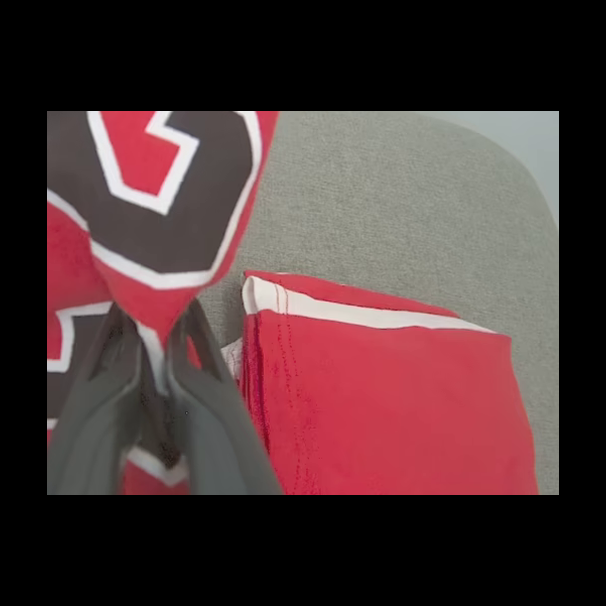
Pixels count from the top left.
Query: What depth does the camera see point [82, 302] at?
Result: around 9.2 centimetres
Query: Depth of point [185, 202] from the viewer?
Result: around 7.9 centimetres
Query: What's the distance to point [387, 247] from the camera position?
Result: around 33.4 centimetres
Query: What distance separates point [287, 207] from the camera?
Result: around 30.7 centimetres
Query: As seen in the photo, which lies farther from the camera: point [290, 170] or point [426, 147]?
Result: point [426, 147]
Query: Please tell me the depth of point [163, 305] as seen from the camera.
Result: around 7.8 centimetres
